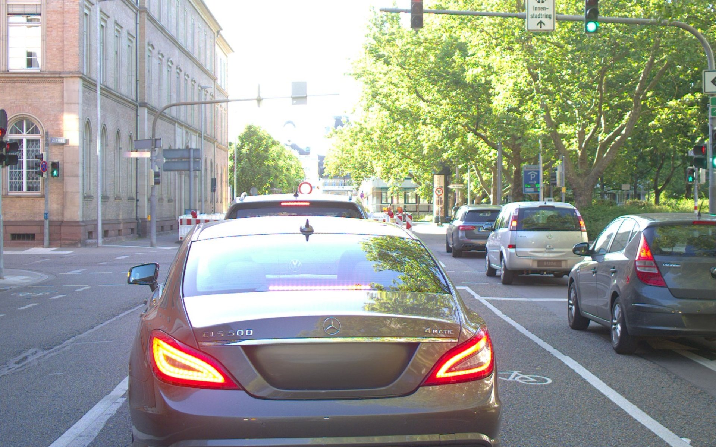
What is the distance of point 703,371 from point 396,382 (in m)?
6.90

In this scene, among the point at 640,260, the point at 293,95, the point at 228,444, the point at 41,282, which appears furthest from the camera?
the point at 293,95

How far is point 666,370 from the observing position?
39.5 feet

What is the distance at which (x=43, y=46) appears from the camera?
44542 millimetres

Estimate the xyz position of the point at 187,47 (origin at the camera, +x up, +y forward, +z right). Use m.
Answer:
(8.89, 66.78, -8.82)

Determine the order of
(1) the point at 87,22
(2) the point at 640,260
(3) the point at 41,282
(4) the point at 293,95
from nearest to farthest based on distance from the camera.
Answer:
(2) the point at 640,260
(3) the point at 41,282
(1) the point at 87,22
(4) the point at 293,95

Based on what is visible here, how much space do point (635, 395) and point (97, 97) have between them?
122 ft

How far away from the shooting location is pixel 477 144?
2795 inches

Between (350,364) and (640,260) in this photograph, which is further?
(640,260)

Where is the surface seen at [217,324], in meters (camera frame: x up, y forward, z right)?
(-0.47, 5.74, -0.62)

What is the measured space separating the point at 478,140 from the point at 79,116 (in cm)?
3083

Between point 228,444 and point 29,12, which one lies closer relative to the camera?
point 228,444

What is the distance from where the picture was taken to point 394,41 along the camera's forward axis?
70.1 metres

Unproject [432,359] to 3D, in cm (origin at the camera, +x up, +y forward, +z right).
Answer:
(-63, 577, 35)

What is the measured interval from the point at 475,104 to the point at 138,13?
63.4 feet

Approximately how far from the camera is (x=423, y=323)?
5791 mm

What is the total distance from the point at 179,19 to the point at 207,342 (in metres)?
59.9

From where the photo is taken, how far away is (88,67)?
4427cm

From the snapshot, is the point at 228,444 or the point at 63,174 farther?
the point at 63,174

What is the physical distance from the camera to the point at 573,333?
15.5 m

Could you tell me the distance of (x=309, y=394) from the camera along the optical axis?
5706 mm

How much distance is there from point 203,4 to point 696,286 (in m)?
63.6

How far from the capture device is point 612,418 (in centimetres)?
928
